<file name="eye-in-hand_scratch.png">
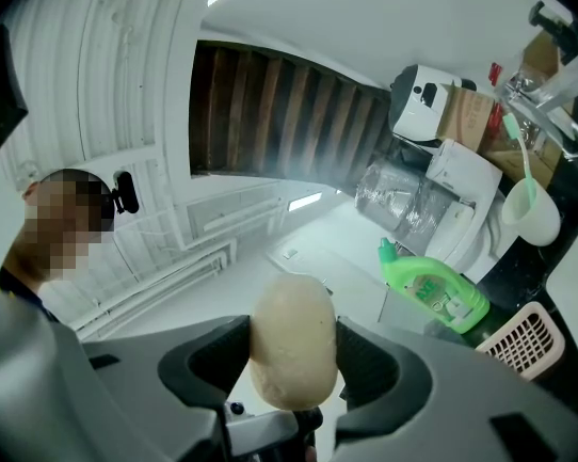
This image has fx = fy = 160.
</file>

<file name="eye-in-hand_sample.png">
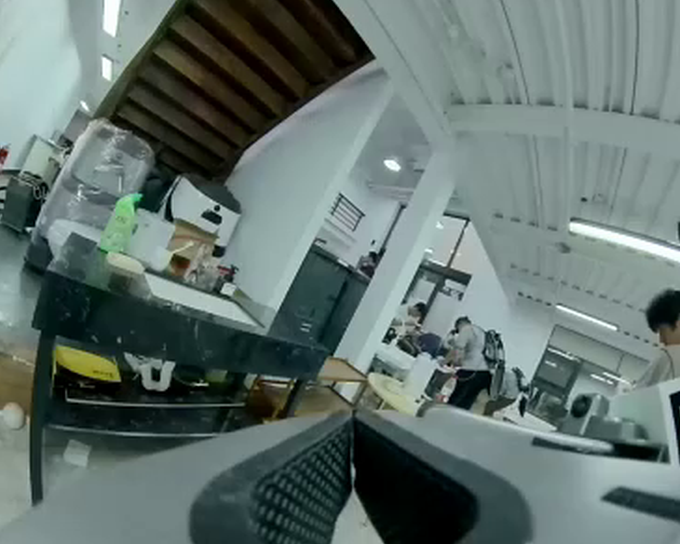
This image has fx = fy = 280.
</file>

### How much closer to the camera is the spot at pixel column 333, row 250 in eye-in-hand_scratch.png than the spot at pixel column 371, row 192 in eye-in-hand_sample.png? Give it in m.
1.67

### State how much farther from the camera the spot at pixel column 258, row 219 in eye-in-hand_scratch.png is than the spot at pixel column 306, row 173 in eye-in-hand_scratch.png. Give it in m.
0.74

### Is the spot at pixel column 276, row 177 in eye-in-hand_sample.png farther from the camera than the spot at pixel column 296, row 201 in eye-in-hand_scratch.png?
no

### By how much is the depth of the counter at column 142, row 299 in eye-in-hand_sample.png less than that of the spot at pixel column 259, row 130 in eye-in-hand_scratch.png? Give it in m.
0.86

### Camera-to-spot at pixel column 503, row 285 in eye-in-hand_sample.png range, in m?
4.45

